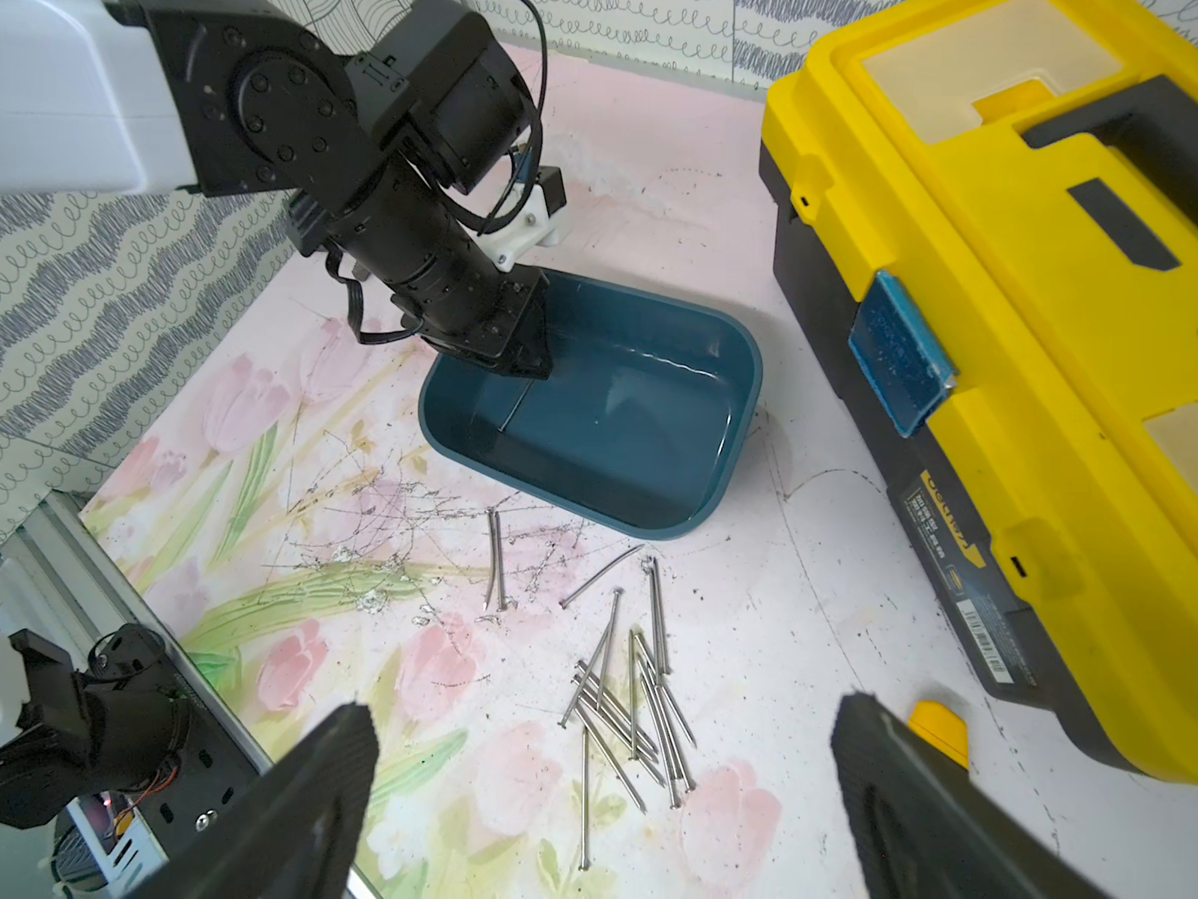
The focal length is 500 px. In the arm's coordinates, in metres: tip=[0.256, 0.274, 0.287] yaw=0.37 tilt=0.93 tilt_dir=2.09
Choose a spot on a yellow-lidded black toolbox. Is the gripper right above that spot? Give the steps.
Yellow-lidded black toolbox: pixel (1055, 311)
Going straight down, the gripper lands at: (678, 708)
Error right in the picture ≈ 0.165 m
Error up in the picture ≈ 0.133 m
Picture right, in the arm's axes = (cos(yaw), sin(yaw)) = (cos(0.37), sin(0.37)) = (0.932, 0.362)
Picture up, in the arm's axes = (-sin(yaw), cos(yaw)) = (-0.362, 0.932)
Move = error right × picture right + error up × picture up = 0.165 × (0.932, 0.362) + 0.133 × (-0.362, 0.932) = (0.106, 0.184) m
New position = tip + move = (0.256, 0.274) + (0.106, 0.184) = (0.362, 0.458) m
Length of the move = √(0.106² + 0.184²) = 0.212 m
Lined up (within 0.02 m)? 0.212 ≥ 0.02, so no
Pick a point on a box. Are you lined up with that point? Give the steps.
Box: pixel (627, 420)
Going straight down, the gripper lands at: (678, 708)
Error right in the picture ≈ -0.029 m
Error up in the picture ≈ 0.200 m
Picture right, in the arm's axes = (cos(yaw), sin(yaw)) = (cos(0.37), sin(0.37)) = (0.932, 0.362)
Picture up, in the arm's axes = (-sin(yaw), cos(yaw)) = (-0.362, 0.932)
Move = error right × picture right + error up × picture up = -0.029 × (0.932, 0.362) + 0.200 × (-0.362, 0.932) = (-0.099, 0.176) m
New position = tip + move = (0.256, 0.274) + (-0.099, 0.176) = (0.157, 0.450) m
Length of the move = √((-0.099)² + 0.176²) = 0.202 m
Lined up (within 0.02 m)? 0.202 ≥ 0.02, so no
